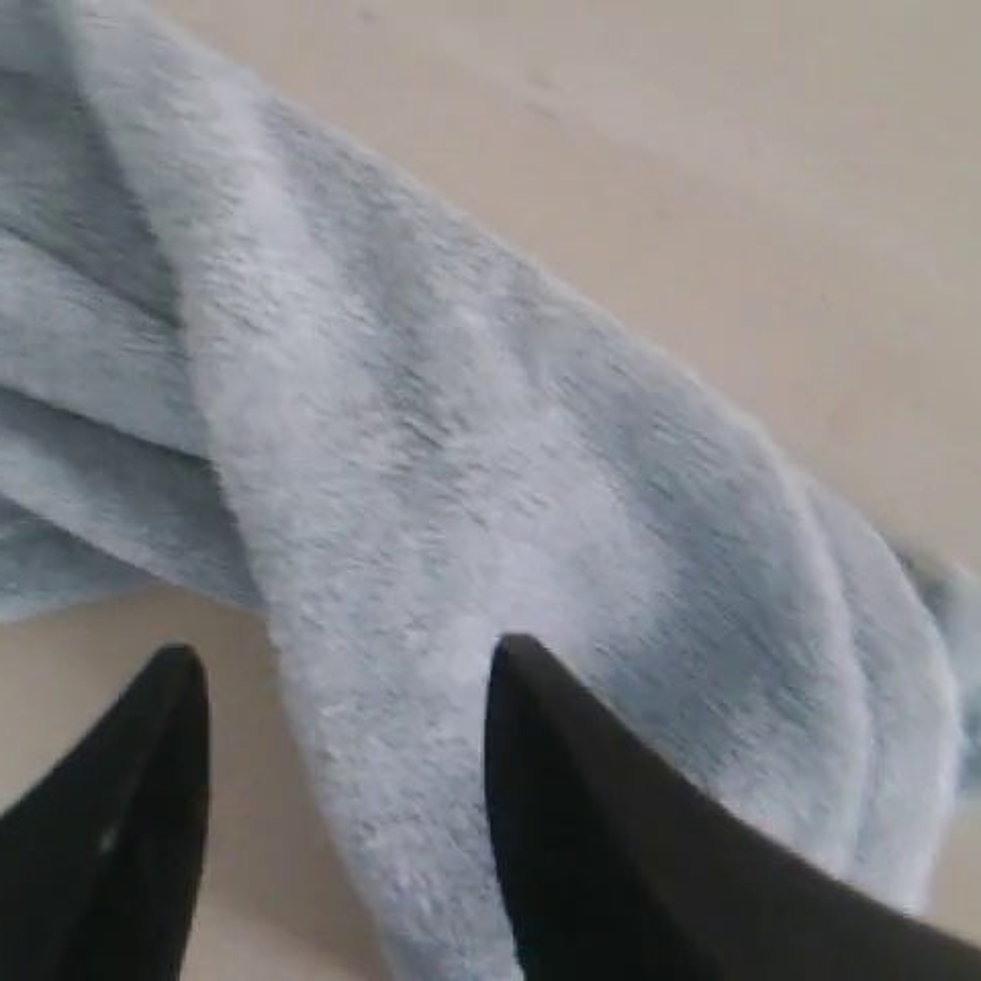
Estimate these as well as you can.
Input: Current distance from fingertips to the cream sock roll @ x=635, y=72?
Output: The camera can't see the cream sock roll from here.
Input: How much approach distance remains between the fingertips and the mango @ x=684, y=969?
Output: I don't see any mango in this image.
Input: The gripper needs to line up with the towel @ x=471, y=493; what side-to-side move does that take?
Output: 0.027 metres right
